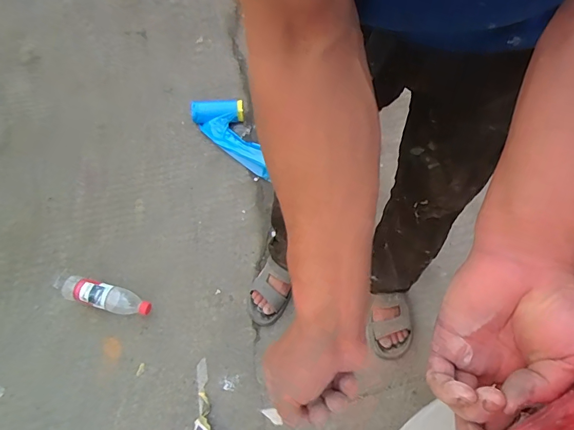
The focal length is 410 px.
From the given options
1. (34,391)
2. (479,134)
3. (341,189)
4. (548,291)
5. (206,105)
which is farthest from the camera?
(206,105)

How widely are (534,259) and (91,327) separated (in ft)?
3.303

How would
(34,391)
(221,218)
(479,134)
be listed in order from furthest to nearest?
(221,218) → (34,391) → (479,134)

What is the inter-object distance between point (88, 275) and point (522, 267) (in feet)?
3.473

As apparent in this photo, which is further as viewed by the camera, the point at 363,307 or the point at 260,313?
the point at 260,313

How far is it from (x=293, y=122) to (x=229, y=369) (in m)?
0.811

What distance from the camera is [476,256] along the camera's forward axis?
27.6 centimetres

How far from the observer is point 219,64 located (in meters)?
1.582

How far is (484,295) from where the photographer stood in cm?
26.7

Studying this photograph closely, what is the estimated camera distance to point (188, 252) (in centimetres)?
112.9

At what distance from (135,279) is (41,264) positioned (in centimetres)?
25.0

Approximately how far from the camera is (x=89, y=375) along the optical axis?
37.44 inches

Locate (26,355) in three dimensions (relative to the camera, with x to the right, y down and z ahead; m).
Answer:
(-0.611, 0.330, 0.963)

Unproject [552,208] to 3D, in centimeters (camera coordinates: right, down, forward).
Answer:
(16.9, -0.4, 26.0)

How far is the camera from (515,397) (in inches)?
9.76

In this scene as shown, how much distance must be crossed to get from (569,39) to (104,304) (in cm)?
102.5

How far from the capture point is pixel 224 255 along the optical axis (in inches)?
44.26

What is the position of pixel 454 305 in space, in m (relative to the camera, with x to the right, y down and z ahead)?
(0.113, 0.061, 0.277)

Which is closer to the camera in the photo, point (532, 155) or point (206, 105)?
point (532, 155)

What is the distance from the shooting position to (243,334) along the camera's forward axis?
1.020 m

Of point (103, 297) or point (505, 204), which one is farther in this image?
point (103, 297)

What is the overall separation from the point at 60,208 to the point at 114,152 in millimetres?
261

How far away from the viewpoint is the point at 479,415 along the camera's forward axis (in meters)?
0.255
